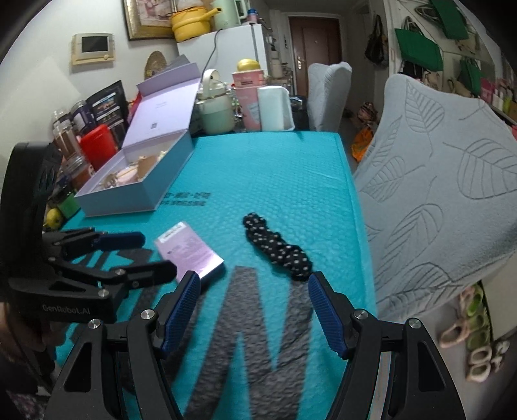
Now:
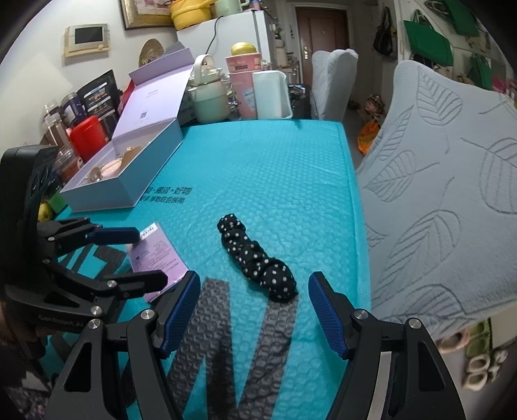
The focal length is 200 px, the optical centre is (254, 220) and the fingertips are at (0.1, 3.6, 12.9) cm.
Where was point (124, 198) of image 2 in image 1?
[145, 202]
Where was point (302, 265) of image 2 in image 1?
[315, 251]
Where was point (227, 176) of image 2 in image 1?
[242, 182]
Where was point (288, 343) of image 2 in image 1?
[311, 312]
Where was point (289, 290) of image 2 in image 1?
[308, 269]
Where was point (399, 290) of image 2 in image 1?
[396, 273]
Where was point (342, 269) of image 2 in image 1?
[348, 253]
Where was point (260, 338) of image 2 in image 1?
[287, 310]
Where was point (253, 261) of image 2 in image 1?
[277, 248]
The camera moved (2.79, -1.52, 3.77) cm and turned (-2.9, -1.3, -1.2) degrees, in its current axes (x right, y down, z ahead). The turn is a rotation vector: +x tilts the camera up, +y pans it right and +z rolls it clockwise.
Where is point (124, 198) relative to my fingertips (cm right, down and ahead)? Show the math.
In image 1: (145, 202)
Lens distortion: too large to triangulate
Depth ≈ 25.5 cm
Right of the camera ≈ -19.7 cm
Down from the camera ≈ -3.4 cm
From the fingertips = (right, down, depth) - fingertips = (-19.7, -3.4, 25.5) - (0.1, 3.6, 12.9) = (-19.8, -7.0, 12.6) cm
Would closing now pinch that exact spot? no
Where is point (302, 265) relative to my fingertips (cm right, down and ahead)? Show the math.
In image 1: (315, 251)
Lens distortion: small
Without the rotation = (315, 251) rotated by (2.9, 1.3, 1.2) degrees = (319, 242)
Parallax in y = 242 - 265 = -23 px
Pixels from centre = 242 - 220 = 22 px
Depth = (focal length × move down - pixels from centre × move ahead) / parallax = (200 × (-1.52) - 22 × 3.77) / (-23) = (-304 - 82.94) / (-23) = -386.94 / (-23) = 16.8 cm
Right of the camera ≈ 4.2 cm
Down from the camera ≈ 3.9 cm
From the fingertips = (right, down, depth) - fingertips = (4.2, 3.9, 16.8) - (0.1, 3.6, 12.9) = (4.1, 0.3, 3.9) cm
Would closing now pinch that exact spot? no
